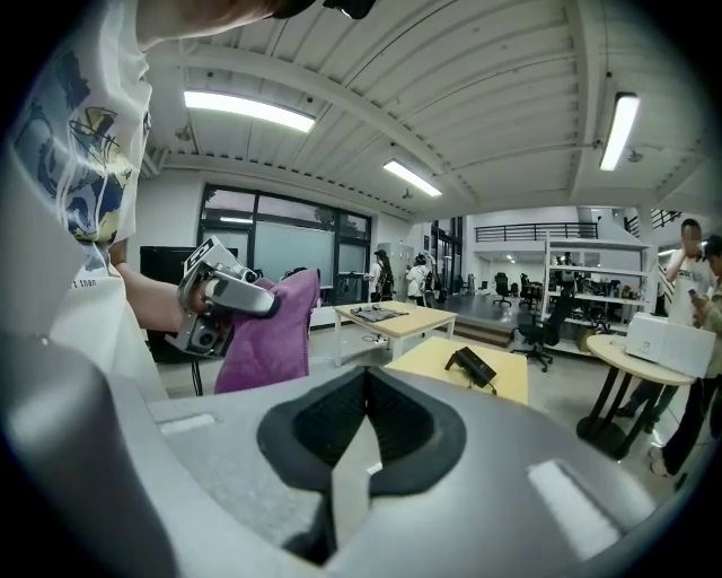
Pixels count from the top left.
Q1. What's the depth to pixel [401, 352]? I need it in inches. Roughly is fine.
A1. Close to 43 inches.

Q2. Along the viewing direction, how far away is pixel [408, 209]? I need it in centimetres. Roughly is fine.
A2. About 377 centimetres.

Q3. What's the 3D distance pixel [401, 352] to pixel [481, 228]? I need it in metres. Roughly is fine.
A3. Just about 7.21 metres.

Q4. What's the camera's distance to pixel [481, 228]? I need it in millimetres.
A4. 6002 millimetres from the camera.

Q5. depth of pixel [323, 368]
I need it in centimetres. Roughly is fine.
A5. About 174 centimetres from the camera.

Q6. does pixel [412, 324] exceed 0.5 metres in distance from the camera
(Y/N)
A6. Y

